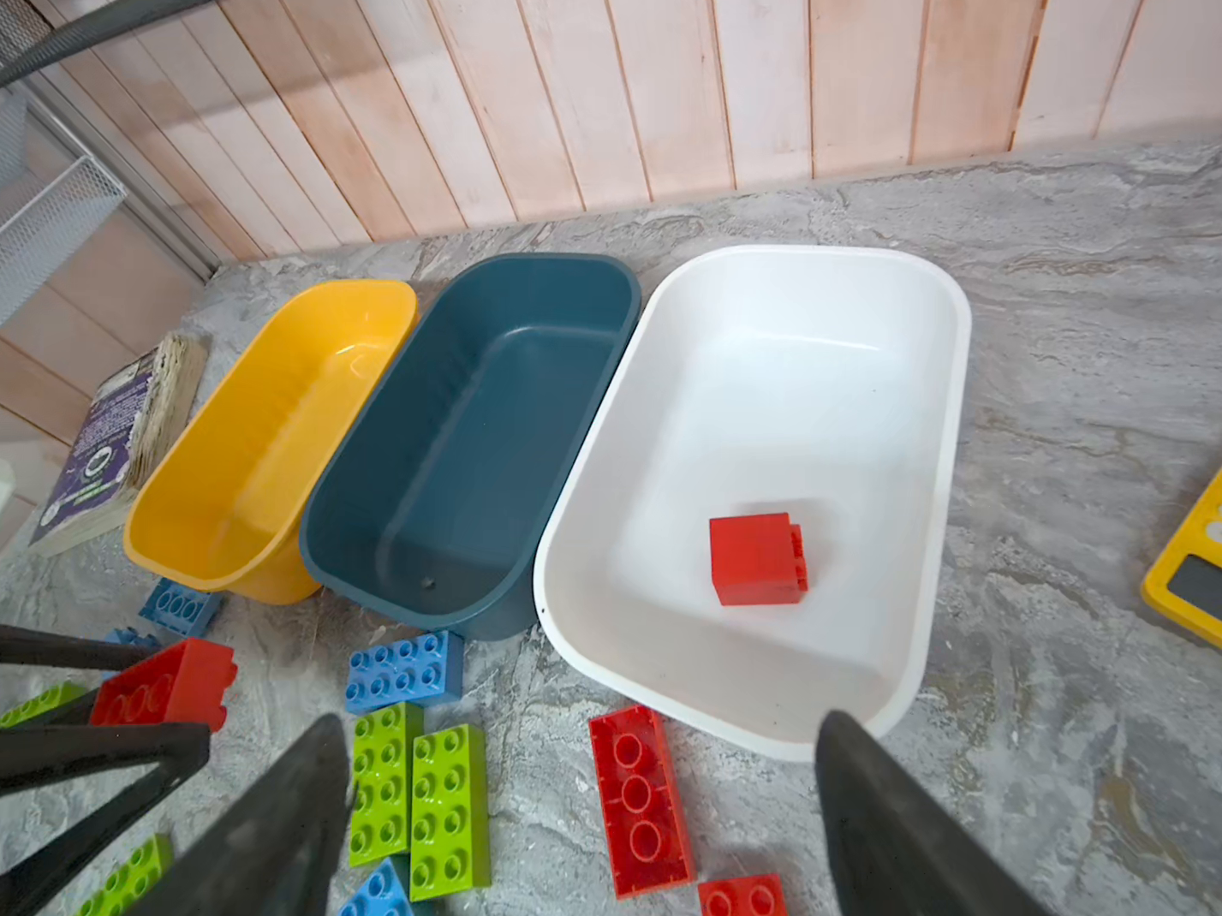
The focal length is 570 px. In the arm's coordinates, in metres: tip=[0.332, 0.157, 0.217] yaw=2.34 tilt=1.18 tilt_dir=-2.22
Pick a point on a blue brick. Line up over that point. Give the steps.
Blue brick: pixel (410, 671)
Going straight down, the gripper lands at: (741, 848)
Offset right in the picture: about -0.163 m
Offset up in the picture: about 0.079 m
Picture right, in the arm's axes = (cos(yaw), sin(yaw)) = (cos(2.34), sin(2.34)) = (-0.696, 0.718)
Picture up, in the arm's axes = (-sin(yaw), cos(yaw)) = (-0.718, -0.696)
Move = offset right * picture right + offset up * picture up = -0.163 * (-0.696, 0.718) + 0.079 * (-0.718, -0.696) = (0.057, -0.172) m
Target = tip + move = (0.332, 0.157) + (0.057, -0.172) = (0.389, -0.015) m
Distance to move = sqrt(0.057^2 + (-0.172)^2) = 0.181 m
Already lined up (within 0.02 m)? 0.181 >= 0.02, so no
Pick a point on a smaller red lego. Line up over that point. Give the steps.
Smaller red lego: pixel (759, 568)
Going straight down, the gripper lands at: (741, 848)
Offset right in the picture: about 0.032 m
Offset up in the picture: about 0.097 m
Picture right, in the arm's axes = (cos(yaw), sin(yaw)) = (cos(2.34), sin(2.34)) = (-0.696, 0.718)
Picture up, in the arm's axes = (-sin(yaw), cos(yaw)) = (-0.718, -0.696)
Move = offset right * picture right + offset up * picture up = 0.032 * (-0.696, 0.718) + 0.097 * (-0.718, -0.696) = (-0.092, -0.045) m
Target = tip + move = (0.332, 0.157) + (-0.092, -0.045) = (0.240, 0.112) m
Distance to move = sqrt((-0.092)^2 + (-0.045)^2) = 0.102 m
Already lined up (within 0.02 m)? 0.102 >= 0.02, so no
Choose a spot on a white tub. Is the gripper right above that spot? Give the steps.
White tub: pixel (782, 400)
Going straight down, the gripper lands at: (741, 848)
Offset right in the picture: about 0.065 m
Offset up in the picture: about 0.208 m
Picture right, in the arm's axes = (cos(yaw), sin(yaw)) = (cos(2.34), sin(2.34)) = (-0.696, 0.718)
Picture up, in the arm's axes = (-sin(yaw), cos(yaw)) = (-0.718, -0.696)
Move = offset right * picture right + offset up * picture up = 0.065 * (-0.696, 0.718) + 0.208 * (-0.718, -0.696) = (-0.195, -0.098) m
Target = tip + move = (0.332, 0.157) + (-0.195, -0.098) = (0.137, 0.059) m
Distance to move = sqrt((-0.195)^2 + (-0.098)^2) = 0.218 m
Lined up (within 0.02 m)? 0.218 >= 0.02, so no
